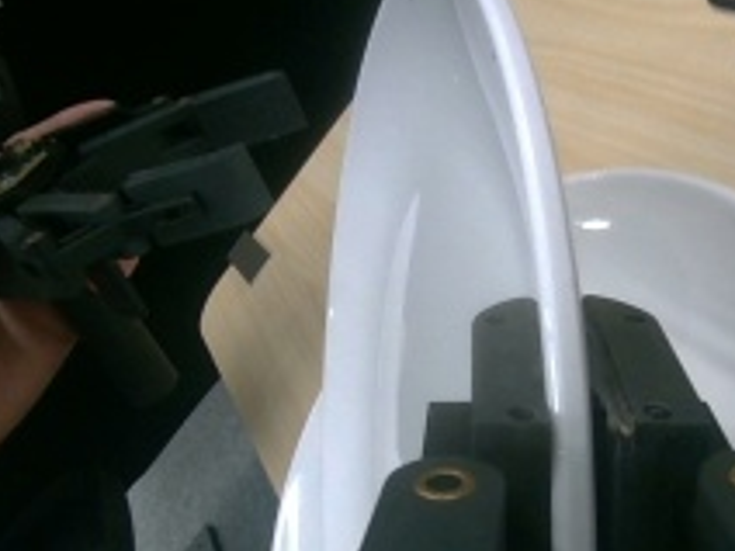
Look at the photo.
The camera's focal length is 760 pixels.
[INFO] camera-to-point (29,542) distance: 36.4 centimetres.
[INFO] camera range to point (84,213): 25.0 centimetres.
[INFO] point (636,365) camera depth: 8.2 centimetres.
[INFO] point (396,538) distance from lens: 6.0 centimetres.
[INFO] point (494,438) distance from viewpoint: 7.3 centimetres.
[INFO] camera depth of point (459,258): 19.5 centimetres.
